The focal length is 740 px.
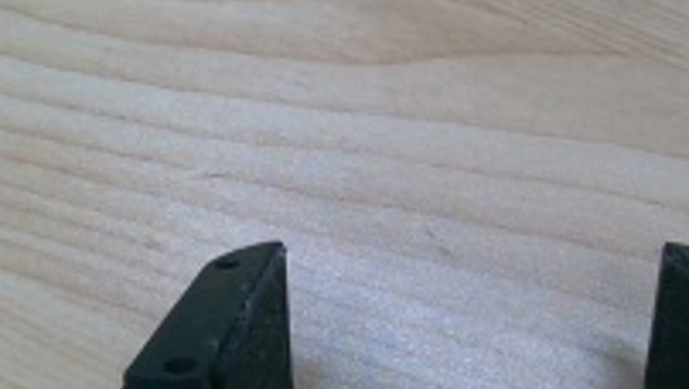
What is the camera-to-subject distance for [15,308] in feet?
0.41

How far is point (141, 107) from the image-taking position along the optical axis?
0.488 ft

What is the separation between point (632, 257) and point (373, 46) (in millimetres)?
67

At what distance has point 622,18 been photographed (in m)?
0.15

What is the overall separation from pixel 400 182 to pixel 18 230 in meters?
0.07

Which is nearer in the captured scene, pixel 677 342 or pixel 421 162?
pixel 677 342

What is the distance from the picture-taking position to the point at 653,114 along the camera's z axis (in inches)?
5.54

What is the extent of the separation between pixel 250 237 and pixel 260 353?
1.89 inches

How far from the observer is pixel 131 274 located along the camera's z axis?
0.13 metres

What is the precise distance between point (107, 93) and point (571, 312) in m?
0.10

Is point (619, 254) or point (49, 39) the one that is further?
point (49, 39)

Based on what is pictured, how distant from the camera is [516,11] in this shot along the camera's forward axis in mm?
158

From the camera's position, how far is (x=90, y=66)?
0.510 feet

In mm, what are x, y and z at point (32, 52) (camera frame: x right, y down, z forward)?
(-62, -28, 159)

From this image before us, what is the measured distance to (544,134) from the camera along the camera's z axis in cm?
14.0

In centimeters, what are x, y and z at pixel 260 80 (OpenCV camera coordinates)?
(-1.6, -2.2, 15.1)

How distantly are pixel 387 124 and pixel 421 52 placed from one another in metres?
0.02

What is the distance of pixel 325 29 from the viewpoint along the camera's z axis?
158mm

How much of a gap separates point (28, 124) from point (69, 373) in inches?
2.09

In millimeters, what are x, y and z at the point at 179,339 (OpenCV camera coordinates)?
(-16, 14, 73)

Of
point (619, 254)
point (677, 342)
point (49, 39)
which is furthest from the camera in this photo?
point (49, 39)

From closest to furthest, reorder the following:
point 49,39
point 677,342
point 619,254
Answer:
point 677,342 → point 619,254 → point 49,39

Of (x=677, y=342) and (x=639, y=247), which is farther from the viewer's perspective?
(x=639, y=247)
